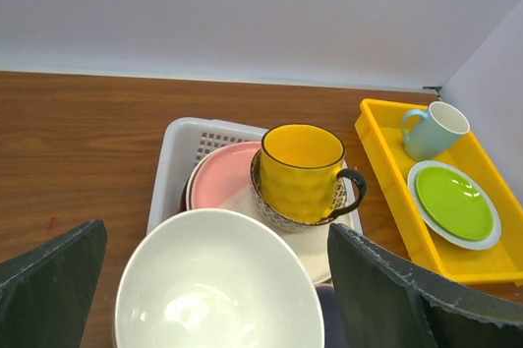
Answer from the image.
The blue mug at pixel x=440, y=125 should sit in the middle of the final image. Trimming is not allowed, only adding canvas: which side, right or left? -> Right
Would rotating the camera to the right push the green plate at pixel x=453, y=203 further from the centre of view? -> No
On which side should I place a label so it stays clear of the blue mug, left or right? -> Left
